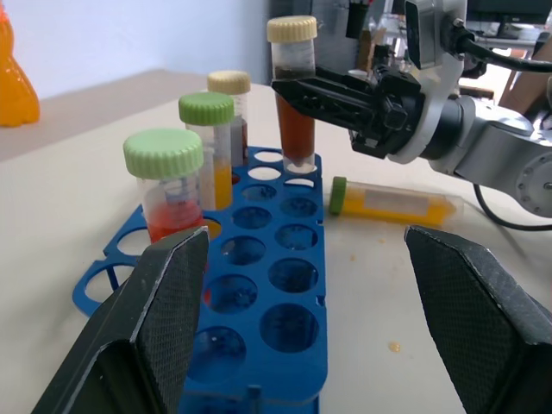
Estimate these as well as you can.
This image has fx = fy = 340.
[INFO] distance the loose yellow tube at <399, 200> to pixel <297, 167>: 3.8 in
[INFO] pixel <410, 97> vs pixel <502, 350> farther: Pixel <410, 97>
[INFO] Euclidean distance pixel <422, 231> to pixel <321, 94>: 6.4 in
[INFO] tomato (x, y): No tomato in view
